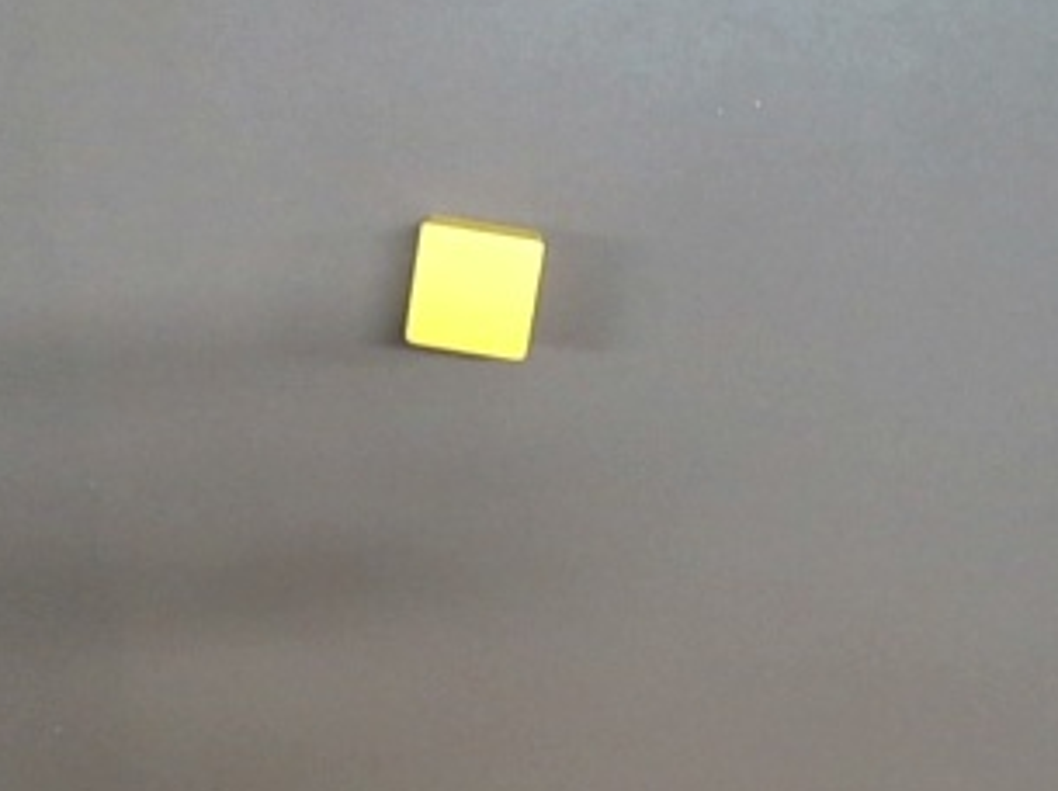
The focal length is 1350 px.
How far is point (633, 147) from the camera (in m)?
0.570
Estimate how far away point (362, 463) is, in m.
0.611
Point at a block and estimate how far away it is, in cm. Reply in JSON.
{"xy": [473, 289], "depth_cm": 54.8}
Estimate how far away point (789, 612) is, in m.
0.624
